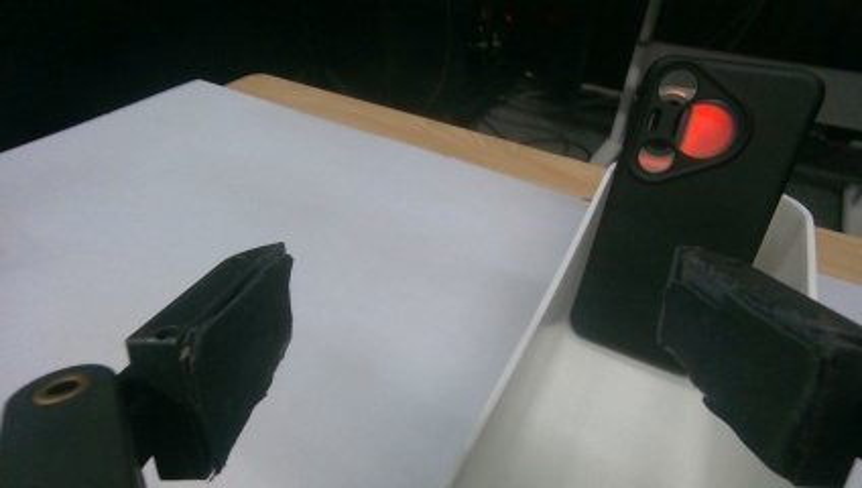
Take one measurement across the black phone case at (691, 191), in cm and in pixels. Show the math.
Real span ≈ 16.2 cm
Opposite edges: (627, 352), (742, 63)
Span in pixels = √((742 − 627)² + (352 − 63)²) = 311 px
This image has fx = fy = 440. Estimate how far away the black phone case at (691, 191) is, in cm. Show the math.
Depth = focal length × real span ÷ span in pixels = 440 × 16.2 ÷ 311 = 22.9 cm
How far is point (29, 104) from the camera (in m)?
0.994
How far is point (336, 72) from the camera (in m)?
1.581
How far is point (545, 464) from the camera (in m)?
0.218
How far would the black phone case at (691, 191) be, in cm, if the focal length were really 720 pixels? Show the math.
Depth = focal length × real span ÷ span in pixels = 720 × 16.2 ÷ 311 = 37.5 cm
